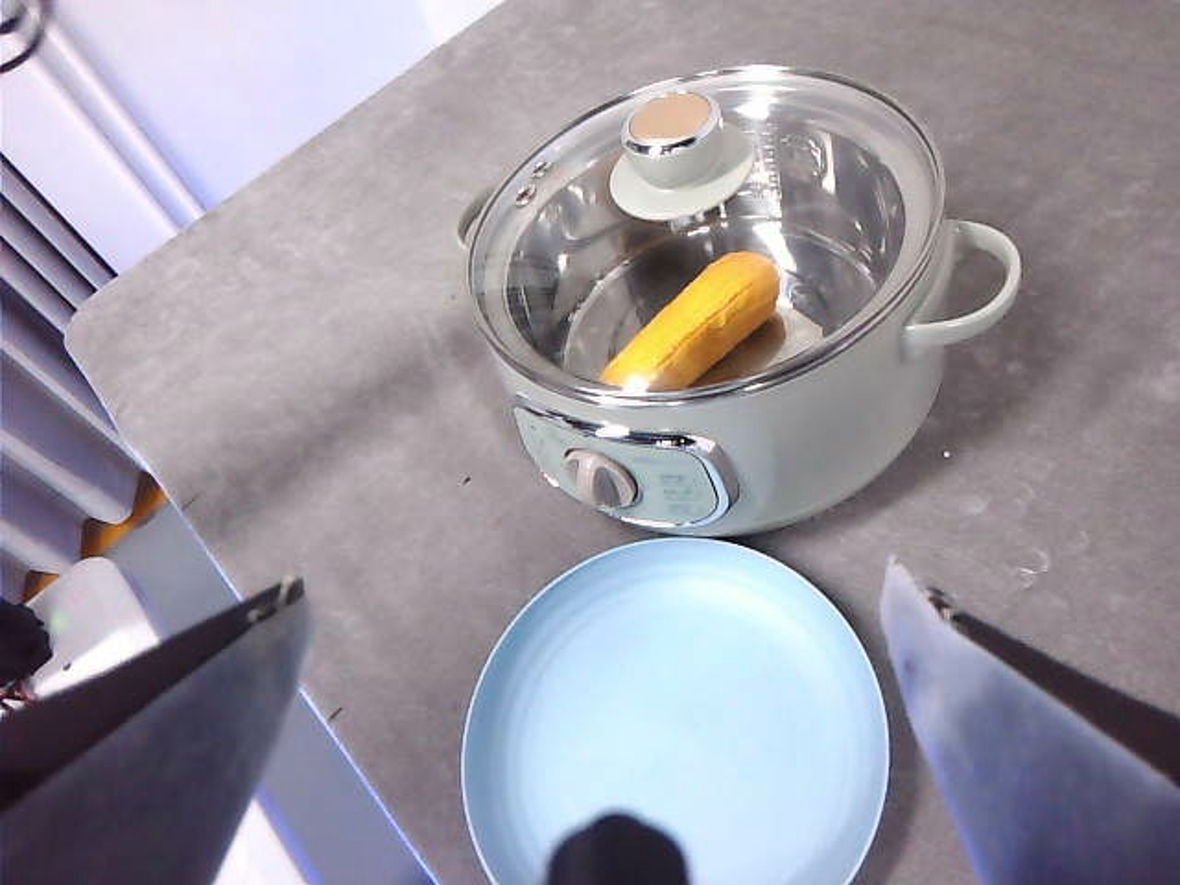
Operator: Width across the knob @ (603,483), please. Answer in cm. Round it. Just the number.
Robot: 4
